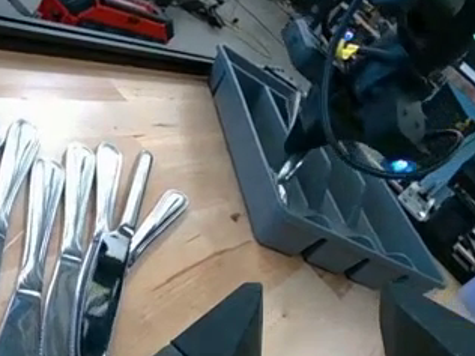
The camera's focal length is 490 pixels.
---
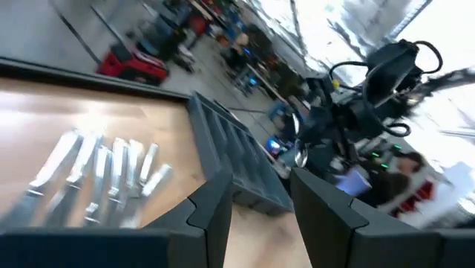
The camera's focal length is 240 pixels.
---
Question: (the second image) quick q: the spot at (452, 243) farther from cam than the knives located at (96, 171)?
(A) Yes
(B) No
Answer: B

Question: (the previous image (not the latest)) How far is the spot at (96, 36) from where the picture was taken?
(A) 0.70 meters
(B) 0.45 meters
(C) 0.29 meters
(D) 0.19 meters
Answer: B

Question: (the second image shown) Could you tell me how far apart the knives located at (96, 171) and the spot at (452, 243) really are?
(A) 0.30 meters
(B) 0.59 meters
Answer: A

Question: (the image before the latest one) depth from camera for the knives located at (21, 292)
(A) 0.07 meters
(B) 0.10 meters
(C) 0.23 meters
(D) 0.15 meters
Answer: C

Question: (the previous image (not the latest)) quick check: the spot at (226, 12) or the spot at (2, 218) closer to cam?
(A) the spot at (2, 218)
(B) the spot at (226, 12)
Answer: A

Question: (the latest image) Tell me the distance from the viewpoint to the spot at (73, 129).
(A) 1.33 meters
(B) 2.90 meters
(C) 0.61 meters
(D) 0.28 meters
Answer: D

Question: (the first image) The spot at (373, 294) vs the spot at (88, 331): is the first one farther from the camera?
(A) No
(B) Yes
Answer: B

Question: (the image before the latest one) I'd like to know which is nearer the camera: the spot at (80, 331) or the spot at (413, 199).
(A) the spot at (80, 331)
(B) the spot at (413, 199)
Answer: A

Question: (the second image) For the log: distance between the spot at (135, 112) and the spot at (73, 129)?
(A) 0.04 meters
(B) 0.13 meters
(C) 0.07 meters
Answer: B

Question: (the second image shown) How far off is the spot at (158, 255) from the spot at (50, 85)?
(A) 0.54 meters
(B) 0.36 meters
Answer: B

